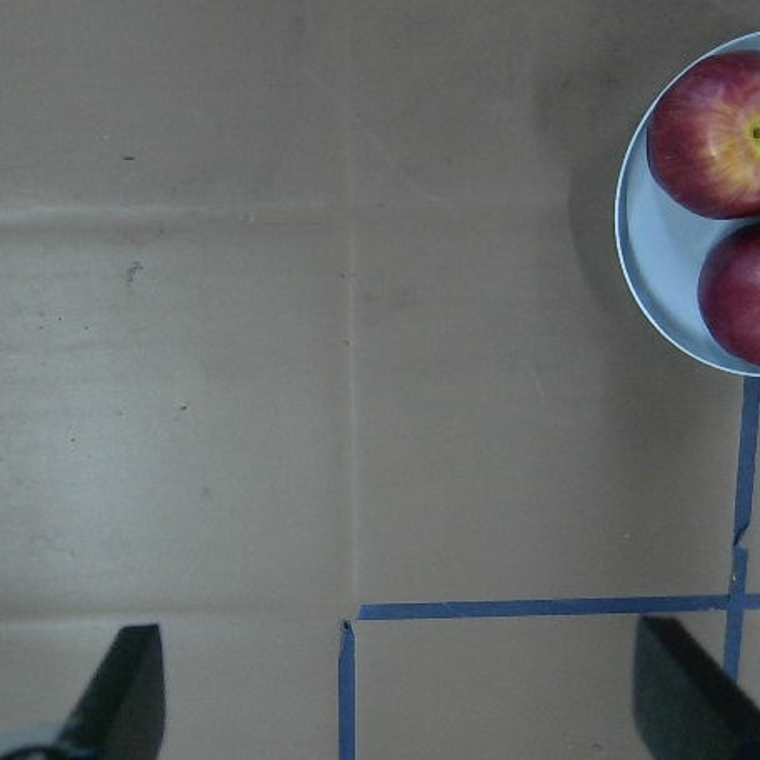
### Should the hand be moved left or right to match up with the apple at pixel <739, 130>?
Right

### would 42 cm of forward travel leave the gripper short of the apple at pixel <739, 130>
No

